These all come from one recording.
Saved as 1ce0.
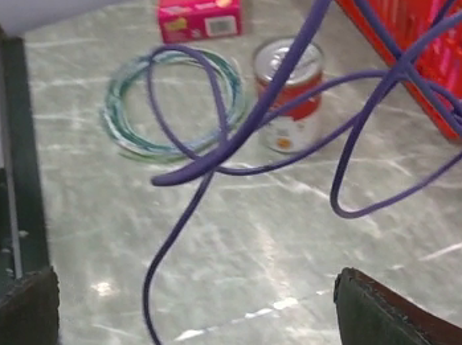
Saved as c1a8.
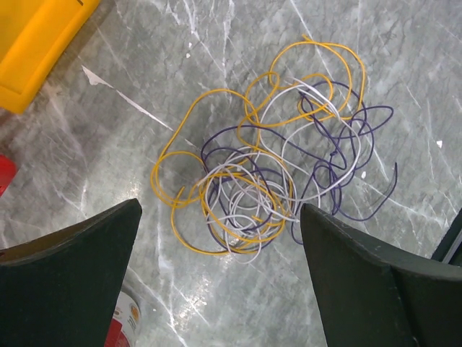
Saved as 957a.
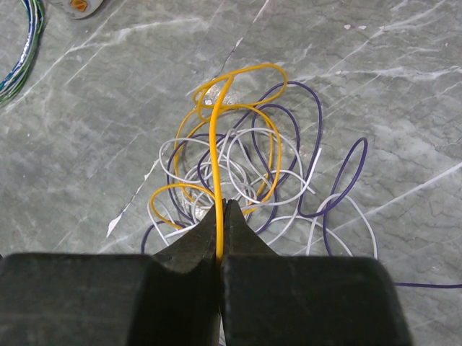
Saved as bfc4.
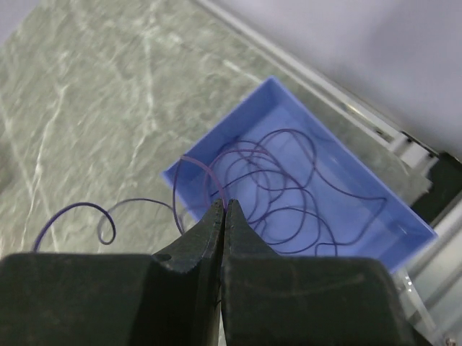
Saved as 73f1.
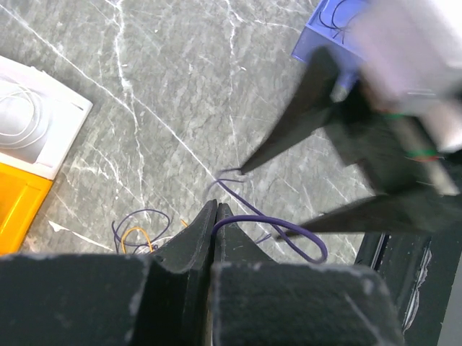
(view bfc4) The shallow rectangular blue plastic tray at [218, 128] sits 32.2 centimetres from the camera.
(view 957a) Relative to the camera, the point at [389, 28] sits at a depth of 20.2 centimetres.
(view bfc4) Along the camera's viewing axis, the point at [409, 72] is 29.7 centimetres out.
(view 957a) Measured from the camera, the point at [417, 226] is 18.5 centimetres away.
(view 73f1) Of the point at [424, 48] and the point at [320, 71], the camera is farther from the point at [320, 71].
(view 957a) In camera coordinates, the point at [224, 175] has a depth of 22.9 centimetres.
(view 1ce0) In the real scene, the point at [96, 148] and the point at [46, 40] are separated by 22.7 centimetres, point to point.
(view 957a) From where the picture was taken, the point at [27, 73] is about 31.0 centimetres away.
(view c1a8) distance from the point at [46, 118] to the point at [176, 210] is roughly 14.6 centimetres
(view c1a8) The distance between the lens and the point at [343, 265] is 9.4 centimetres.
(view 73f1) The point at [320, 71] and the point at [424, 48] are 6.6 centimetres apart.
